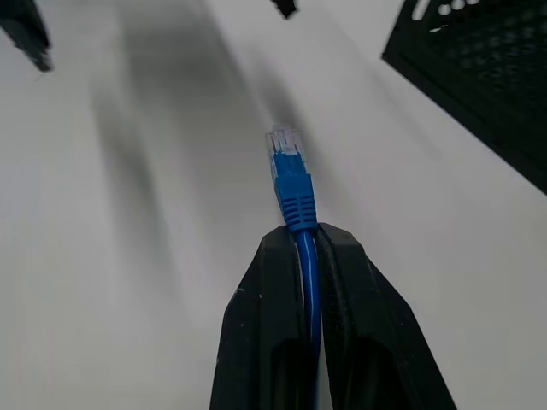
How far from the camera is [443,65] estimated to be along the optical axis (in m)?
0.192

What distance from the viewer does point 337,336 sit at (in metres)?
0.064

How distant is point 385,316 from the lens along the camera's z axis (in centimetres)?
6.3

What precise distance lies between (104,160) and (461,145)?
19.3cm

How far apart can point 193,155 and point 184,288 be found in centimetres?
6.7

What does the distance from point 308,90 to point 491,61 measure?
0.314 feet

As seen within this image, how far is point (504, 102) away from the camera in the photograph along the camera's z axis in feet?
0.576

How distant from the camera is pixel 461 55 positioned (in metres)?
0.183

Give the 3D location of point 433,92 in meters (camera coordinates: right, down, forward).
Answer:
(0.100, -0.068, 0.203)

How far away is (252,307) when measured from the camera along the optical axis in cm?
6.5

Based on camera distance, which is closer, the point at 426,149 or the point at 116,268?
the point at 116,268

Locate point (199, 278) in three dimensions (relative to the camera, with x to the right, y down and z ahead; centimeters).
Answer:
(-2.8, 2.9, 13.5)

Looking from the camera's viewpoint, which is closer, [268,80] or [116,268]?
[116,268]

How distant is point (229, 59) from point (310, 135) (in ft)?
0.241

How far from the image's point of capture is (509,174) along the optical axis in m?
0.185

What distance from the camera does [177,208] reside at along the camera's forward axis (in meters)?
0.151

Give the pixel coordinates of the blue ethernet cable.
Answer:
(295,192)
